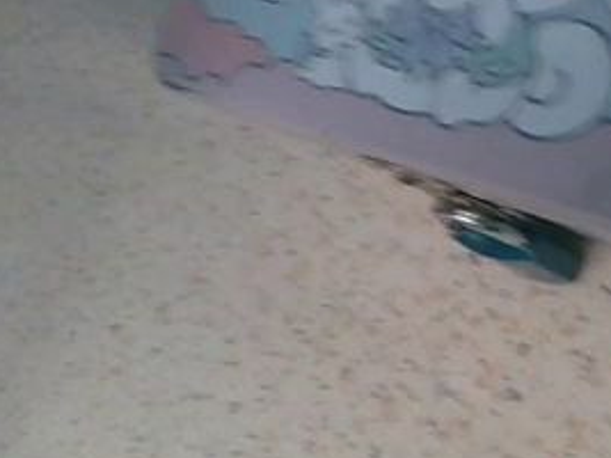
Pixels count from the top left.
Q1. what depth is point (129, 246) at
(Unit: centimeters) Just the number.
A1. 34.6

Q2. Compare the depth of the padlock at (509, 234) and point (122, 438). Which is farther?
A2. point (122, 438)

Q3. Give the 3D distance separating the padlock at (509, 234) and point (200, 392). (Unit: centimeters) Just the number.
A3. 14.0

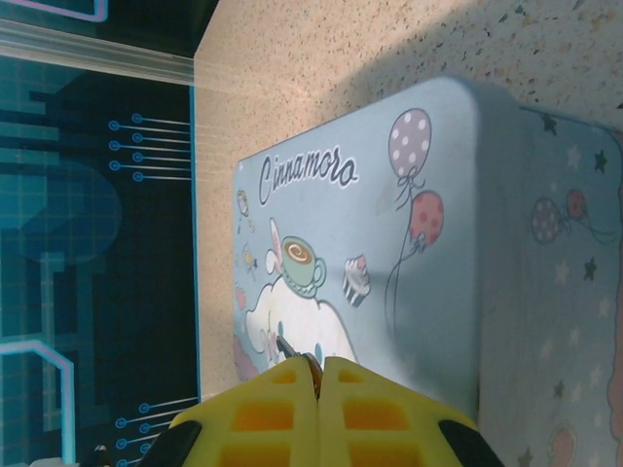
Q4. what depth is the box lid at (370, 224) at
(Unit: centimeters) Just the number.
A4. 9.7

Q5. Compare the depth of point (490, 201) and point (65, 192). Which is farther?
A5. point (65, 192)

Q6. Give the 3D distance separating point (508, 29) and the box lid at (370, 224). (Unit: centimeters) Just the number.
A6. 11.6

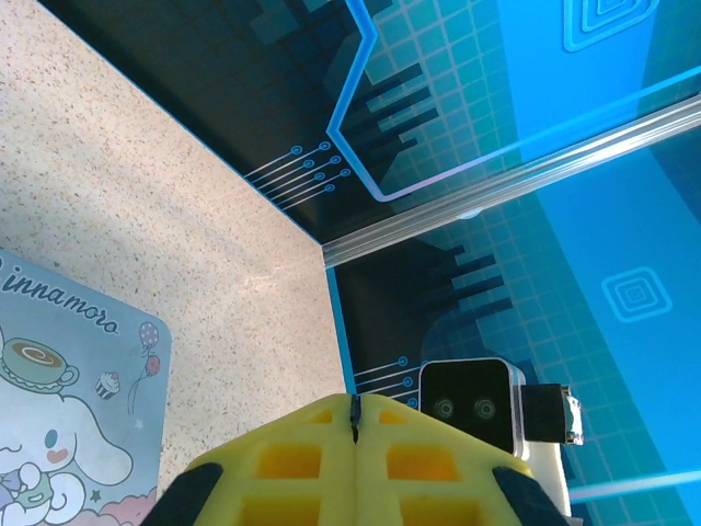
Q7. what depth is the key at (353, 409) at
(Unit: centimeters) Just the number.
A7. 8.2

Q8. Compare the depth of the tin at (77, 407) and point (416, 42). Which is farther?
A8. point (416, 42)

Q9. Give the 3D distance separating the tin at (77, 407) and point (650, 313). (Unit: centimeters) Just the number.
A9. 72.1

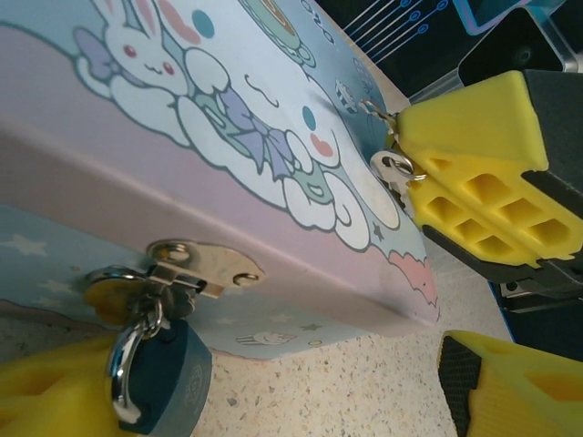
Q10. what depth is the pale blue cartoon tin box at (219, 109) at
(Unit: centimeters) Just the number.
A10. 6.6

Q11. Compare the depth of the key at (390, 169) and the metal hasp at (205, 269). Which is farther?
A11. key

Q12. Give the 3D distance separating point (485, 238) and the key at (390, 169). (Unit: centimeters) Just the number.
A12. 4.0

